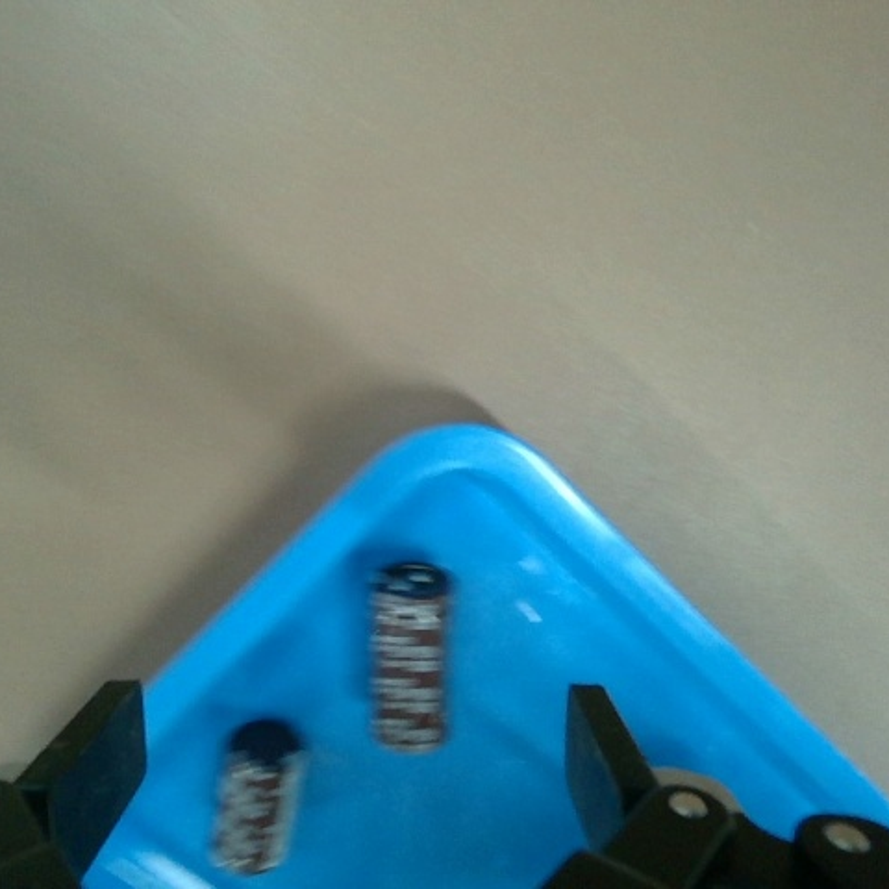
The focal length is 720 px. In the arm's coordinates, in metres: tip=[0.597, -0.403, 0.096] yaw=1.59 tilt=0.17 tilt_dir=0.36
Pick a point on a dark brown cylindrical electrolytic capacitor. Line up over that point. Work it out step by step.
Dark brown cylindrical electrolytic capacitor: pixel (408, 591)
Going straight down, the gripper lands at: (355, 559)
Gap right in the picture ≈ 0.017 m
Gap up in the picture ≈ -0.002 m
Picture right, in the arm's axes = (cos(yaw), sin(yaw)) = (cos(1.59), sin(1.59)) = (-0.019, 1.000)
Picture up, in the arm's axes = (-sin(yaw), cos(yaw)) = (-1.000, -0.019)
Move = gap right × picture right + gap up × picture up = 0.017 × (-0.019, 1.000) + (-0.002) × (-1.000, -0.019) = (0.002, 0.017) m
New position = tip + move = (0.597, -0.403) + (0.002, 0.017) = (0.599, -0.386) m
Length of the move = √(0.002² + 0.017²) = 0.017 m
Lined up to begin with (within 0.02 m)? 0.017 < 0.02, so yes
